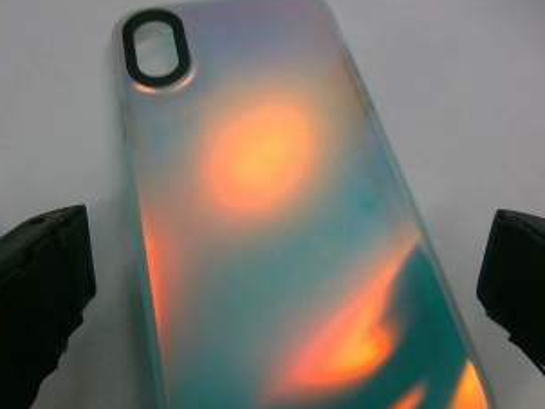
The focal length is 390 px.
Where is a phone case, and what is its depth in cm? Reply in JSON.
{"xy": [305, 332], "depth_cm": 10.0}
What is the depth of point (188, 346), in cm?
9.7
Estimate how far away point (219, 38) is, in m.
0.138
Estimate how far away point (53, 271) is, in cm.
7.1
